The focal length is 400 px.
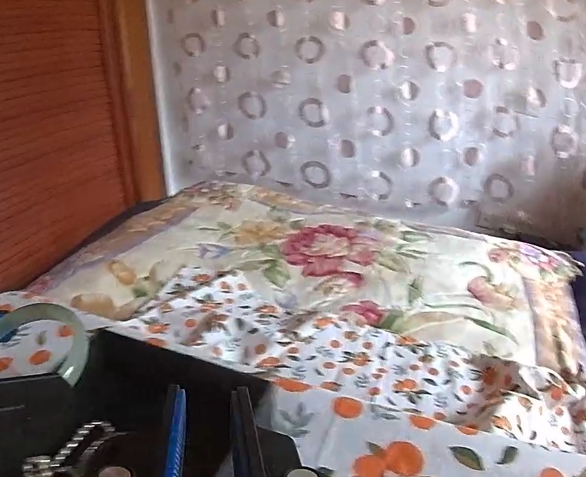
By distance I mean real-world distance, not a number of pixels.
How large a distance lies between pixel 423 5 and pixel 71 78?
152.8cm

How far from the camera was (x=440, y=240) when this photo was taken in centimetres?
116.2

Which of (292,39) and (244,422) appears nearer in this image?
(244,422)

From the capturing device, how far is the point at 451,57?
5.443ft

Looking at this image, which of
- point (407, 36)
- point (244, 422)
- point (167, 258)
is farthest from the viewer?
point (407, 36)

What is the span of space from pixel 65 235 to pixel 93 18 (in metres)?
0.707

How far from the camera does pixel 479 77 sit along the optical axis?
1.650 meters

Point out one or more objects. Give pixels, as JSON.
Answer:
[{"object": "bangle", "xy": [33, 317]}]

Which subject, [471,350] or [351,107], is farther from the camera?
[351,107]

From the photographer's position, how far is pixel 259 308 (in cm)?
83.2

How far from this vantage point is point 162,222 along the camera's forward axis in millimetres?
1156

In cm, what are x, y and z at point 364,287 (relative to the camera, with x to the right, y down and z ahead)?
(16.9, 10.8, 93.1)

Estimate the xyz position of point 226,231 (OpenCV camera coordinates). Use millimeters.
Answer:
(-193, -20, 1173)

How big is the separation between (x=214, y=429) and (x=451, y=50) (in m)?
1.929

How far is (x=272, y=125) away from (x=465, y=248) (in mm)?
1293

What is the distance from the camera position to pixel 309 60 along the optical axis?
1883mm

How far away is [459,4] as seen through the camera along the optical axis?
5.041 feet

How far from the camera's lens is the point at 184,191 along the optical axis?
1.443 meters
